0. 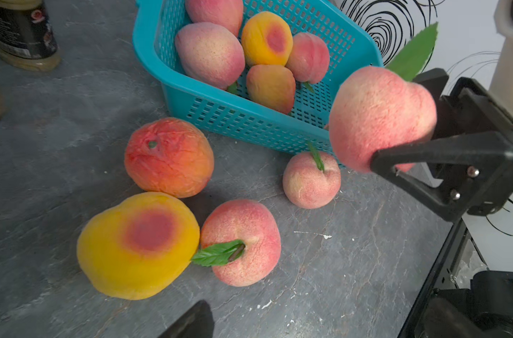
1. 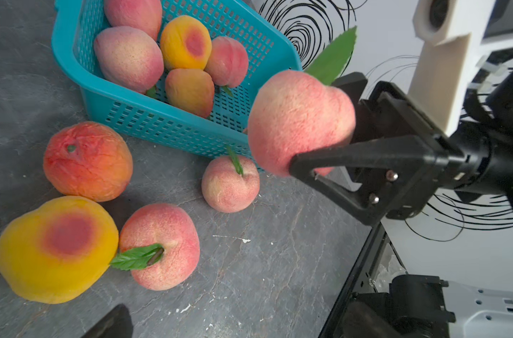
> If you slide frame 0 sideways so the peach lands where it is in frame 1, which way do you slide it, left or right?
Left
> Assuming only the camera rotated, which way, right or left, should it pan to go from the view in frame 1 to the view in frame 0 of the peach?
Left
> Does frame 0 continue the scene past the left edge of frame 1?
Yes
